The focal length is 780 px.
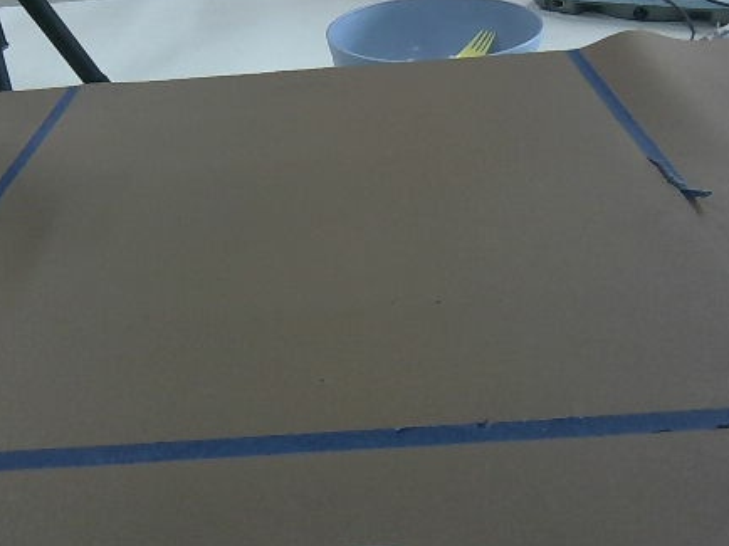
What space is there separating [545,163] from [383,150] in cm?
10.0

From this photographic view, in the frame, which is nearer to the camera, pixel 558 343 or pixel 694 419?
pixel 694 419

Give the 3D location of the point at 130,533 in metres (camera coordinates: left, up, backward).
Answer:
(0.081, -0.090, -0.268)

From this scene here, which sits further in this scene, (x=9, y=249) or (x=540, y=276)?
(x=9, y=249)

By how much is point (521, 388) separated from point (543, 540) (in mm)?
71

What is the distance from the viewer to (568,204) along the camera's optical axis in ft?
1.411

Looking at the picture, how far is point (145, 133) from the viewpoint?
1.770 feet

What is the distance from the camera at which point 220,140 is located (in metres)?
0.524

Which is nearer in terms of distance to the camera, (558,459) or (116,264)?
(558,459)

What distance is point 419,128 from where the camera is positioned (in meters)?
0.520

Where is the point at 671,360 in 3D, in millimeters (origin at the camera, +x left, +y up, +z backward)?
(-125, -36, -324)

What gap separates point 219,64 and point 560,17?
43.5 cm

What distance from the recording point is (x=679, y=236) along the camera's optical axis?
398 mm

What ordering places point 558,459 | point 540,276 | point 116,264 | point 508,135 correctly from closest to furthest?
1. point 558,459
2. point 540,276
3. point 116,264
4. point 508,135

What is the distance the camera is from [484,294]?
1.202 feet

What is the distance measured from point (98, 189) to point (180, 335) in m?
0.165

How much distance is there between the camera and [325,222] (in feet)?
1.405

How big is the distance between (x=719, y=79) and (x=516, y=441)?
381 mm

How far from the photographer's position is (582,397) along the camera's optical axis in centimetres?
30.9

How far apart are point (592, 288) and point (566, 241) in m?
0.040

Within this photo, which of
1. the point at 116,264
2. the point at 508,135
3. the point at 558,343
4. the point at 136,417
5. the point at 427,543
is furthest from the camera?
the point at 508,135

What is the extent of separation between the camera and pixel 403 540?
260mm

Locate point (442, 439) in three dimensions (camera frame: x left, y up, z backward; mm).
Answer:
(-29, -62, -295)
